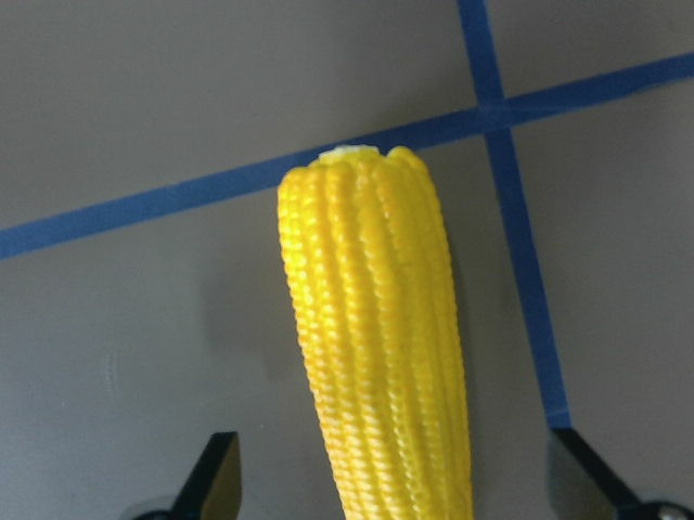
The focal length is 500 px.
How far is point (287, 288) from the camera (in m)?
0.19
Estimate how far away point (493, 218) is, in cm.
18.8
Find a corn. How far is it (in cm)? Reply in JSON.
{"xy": [364, 244], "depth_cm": 13.9}
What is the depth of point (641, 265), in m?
0.20
